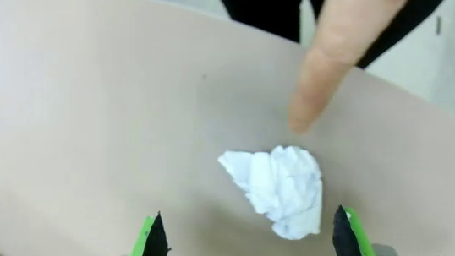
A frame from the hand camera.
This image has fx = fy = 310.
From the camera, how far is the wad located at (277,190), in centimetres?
From the lens, the wad located at (277,190) is about 17.2 cm away.

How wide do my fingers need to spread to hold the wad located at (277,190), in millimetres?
The wad located at (277,190) has a width of 46 mm.

